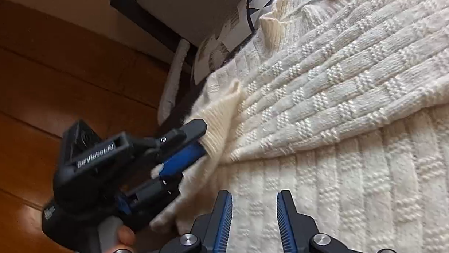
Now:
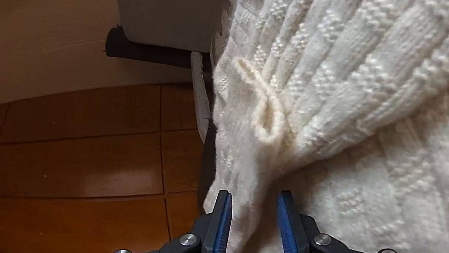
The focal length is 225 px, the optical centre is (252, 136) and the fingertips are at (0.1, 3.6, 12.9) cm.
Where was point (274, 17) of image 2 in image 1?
[272, 71]
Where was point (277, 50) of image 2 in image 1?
[265, 91]
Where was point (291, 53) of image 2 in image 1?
[272, 97]
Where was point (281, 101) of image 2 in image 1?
[253, 115]
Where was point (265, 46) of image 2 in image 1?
[258, 84]
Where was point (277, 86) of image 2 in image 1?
[255, 110]
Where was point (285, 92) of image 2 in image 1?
[258, 116]
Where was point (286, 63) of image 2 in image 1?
[266, 101]
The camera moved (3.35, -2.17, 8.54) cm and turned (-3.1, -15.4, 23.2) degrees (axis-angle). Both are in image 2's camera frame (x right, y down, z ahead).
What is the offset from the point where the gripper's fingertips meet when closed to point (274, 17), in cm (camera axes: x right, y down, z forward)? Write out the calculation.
In image 1: (272, 71)
Lens distortion: too large to triangulate
Depth ≈ 12.3 cm
Right of the camera ≈ 1.4 cm
Down from the camera ≈ -7.2 cm
Offset = (right, down, depth) − fingertips = (1.4, -7.2, 12.3) − (0.1, 3.6, 12.9) = (1.3, -10.8, -0.6) cm
Between the fingers? no
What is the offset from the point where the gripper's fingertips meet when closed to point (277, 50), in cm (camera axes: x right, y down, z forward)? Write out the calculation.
In image 1: (265, 91)
Lens distortion: too large to triangulate
Depth ≈ 12.8 cm
Right of the camera ≈ 1.5 cm
Down from the camera ≈ -5.1 cm
Offset = (right, down, depth) − fingertips = (1.5, -5.1, 12.8) − (0.1, 3.6, 12.9) = (1.4, -8.7, -0.1) cm
Between the fingers? no
